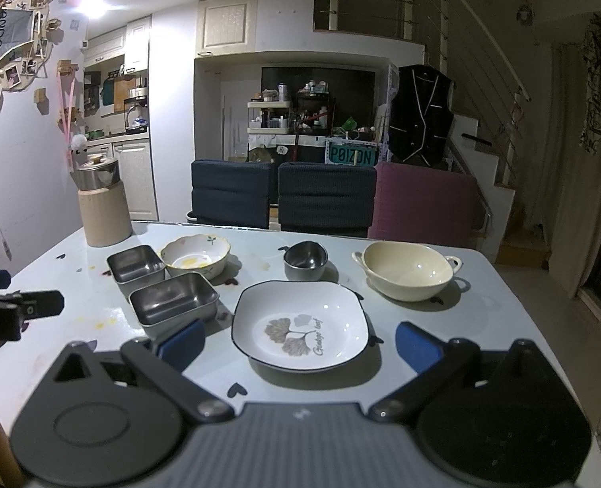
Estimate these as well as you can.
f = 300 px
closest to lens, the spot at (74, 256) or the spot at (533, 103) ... The spot at (74, 256)
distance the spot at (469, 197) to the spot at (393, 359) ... 1.851 m
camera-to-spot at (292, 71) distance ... 2.111 m
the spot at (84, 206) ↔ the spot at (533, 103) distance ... 2.784 m
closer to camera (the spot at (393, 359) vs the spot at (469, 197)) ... The spot at (393, 359)
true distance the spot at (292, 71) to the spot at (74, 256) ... 2.141 m
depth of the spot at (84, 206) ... 0.599 m
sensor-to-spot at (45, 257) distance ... 0.574 m
